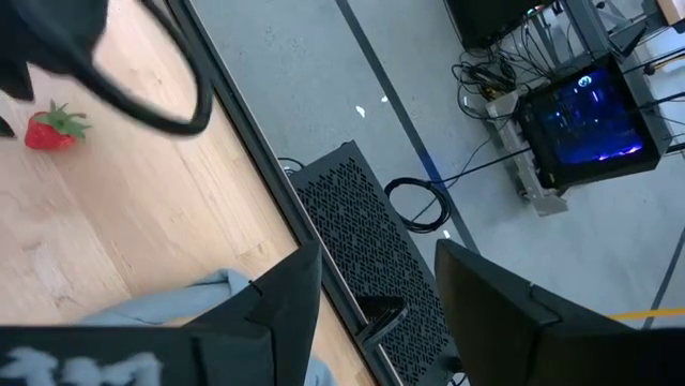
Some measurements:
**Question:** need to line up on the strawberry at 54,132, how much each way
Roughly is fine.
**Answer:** left by 25 cm, then up by 0 cm

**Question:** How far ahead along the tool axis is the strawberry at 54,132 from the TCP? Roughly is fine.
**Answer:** 19 cm

